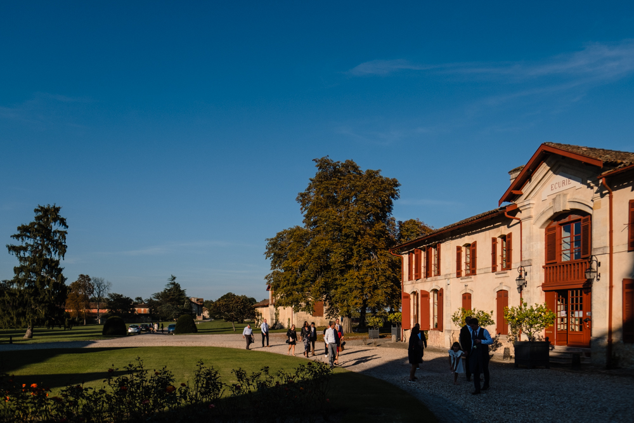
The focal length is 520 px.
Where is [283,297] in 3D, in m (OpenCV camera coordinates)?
(-2.67, 6.90, 41.88)

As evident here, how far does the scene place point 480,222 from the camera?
2470 centimetres

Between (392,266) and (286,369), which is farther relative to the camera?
(392,266)

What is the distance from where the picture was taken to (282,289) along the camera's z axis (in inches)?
1645

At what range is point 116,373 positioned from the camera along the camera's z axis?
17.0m

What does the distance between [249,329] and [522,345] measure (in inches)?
686

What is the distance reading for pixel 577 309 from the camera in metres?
18.5

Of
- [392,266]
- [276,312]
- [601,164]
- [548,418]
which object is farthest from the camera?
[276,312]

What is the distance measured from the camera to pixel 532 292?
66.8 ft

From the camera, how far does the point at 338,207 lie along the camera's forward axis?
41.8 metres

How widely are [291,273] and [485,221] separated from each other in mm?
20175

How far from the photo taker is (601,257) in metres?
16.7

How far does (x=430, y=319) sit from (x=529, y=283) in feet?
32.6

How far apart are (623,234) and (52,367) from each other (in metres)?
20.6

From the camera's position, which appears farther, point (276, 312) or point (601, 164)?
point (276, 312)

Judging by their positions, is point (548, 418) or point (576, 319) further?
point (576, 319)

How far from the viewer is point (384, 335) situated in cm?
4009

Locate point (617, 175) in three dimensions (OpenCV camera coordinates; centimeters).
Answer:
(935, -113, 1628)

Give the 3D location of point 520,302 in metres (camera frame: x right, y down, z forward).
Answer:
(8.16, 3.64, 21.00)

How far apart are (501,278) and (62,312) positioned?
39997mm

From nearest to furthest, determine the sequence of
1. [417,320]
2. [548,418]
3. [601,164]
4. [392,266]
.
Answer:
1. [548,418]
2. [601,164]
3. [417,320]
4. [392,266]

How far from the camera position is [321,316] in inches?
2352

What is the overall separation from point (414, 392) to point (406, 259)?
21.1 meters
